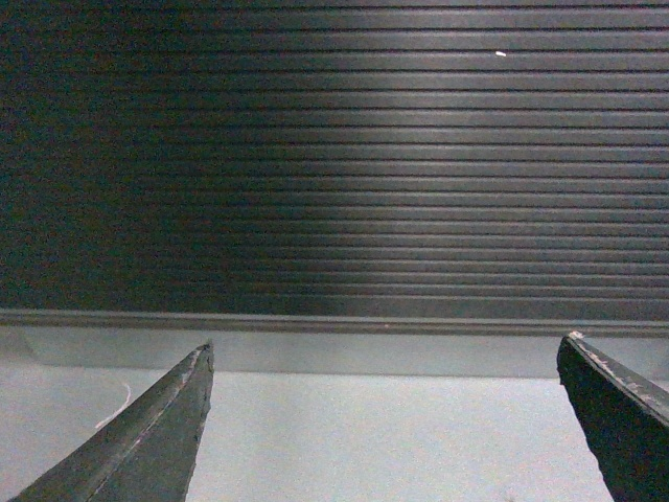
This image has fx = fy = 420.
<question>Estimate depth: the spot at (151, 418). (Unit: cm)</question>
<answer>7.5 centimetres</answer>
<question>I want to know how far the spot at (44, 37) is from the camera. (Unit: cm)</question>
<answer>51.1 centimetres</answer>
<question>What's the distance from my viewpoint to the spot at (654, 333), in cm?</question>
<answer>70.3 centimetres</answer>
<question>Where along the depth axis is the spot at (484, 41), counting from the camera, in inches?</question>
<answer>19.8 inches</answer>
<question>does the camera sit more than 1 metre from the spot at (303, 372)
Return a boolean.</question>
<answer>False</answer>
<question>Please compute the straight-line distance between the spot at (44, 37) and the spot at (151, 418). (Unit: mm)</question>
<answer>623 millimetres</answer>
